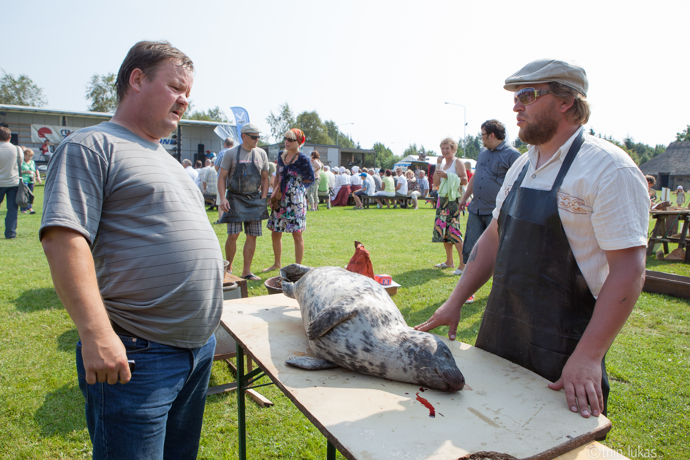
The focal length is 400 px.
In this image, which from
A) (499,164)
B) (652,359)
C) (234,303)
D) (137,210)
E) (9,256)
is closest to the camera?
(137,210)

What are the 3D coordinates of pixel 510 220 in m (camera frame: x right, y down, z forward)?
(0.83, -0.05, 2.01)

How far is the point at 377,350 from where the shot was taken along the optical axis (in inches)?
74.7

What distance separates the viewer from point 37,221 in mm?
12195

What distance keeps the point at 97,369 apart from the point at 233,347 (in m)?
2.58

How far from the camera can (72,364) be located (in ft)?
13.3

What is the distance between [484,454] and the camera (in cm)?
129

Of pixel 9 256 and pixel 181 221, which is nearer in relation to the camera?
pixel 181 221

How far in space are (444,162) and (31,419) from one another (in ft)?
22.3

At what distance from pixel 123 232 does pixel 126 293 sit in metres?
0.24

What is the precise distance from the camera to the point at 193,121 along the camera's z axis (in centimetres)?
2636

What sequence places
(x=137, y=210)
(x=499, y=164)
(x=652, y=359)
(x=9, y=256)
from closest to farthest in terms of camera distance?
(x=137, y=210)
(x=652, y=359)
(x=499, y=164)
(x=9, y=256)

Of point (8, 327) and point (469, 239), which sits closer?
point (8, 327)

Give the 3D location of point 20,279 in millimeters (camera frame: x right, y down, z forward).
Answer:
(-5294, 801, 6574)

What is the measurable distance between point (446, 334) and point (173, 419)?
3270 millimetres

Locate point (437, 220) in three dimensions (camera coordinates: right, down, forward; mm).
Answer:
(1706, -167, 7418)

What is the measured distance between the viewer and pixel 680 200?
60.8ft

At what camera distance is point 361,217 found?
15695 mm

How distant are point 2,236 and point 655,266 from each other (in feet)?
49.8

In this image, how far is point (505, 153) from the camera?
5785 mm

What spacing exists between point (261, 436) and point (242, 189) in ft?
13.0

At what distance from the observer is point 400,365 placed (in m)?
1.82

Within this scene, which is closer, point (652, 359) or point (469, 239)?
point (652, 359)
